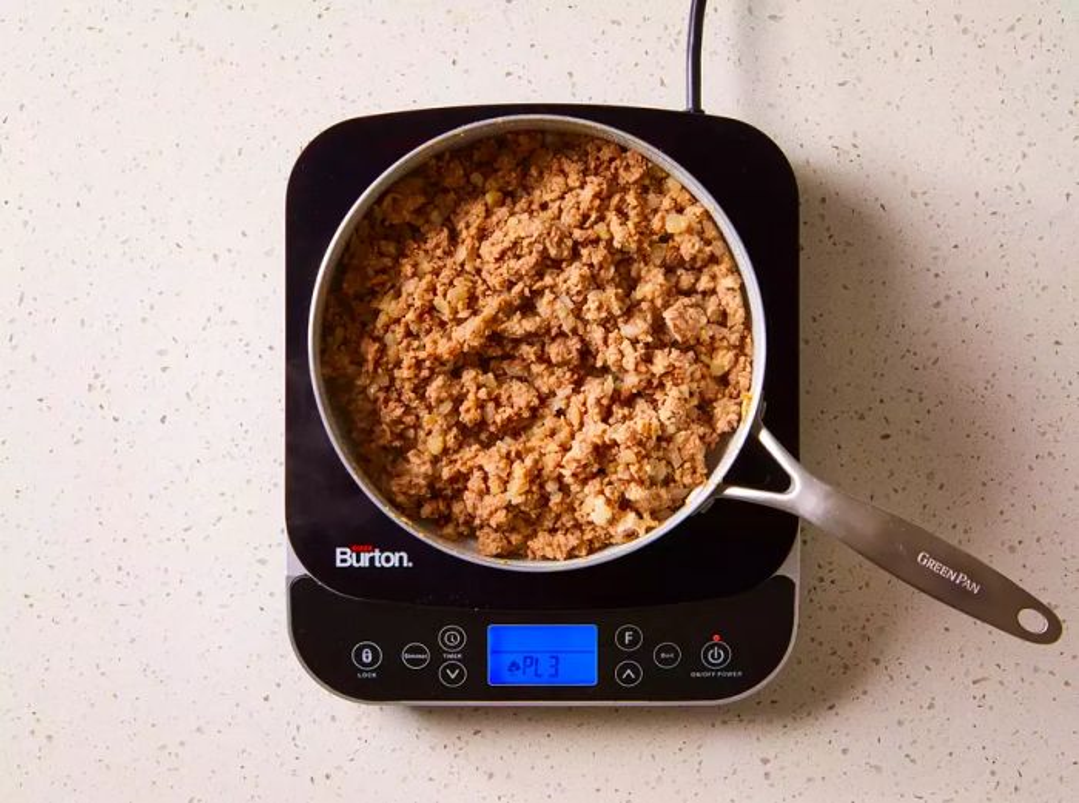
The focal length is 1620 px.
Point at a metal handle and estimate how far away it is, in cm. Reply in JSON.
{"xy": [905, 552], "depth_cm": 89.8}
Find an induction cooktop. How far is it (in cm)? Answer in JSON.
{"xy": [540, 618], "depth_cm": 100.0}
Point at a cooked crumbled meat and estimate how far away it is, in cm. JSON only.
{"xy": [537, 346], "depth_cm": 94.4}
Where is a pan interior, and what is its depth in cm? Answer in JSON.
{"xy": [466, 139], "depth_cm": 94.4}
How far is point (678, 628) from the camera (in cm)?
100.0
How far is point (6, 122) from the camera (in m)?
1.07
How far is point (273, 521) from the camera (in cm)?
105.1
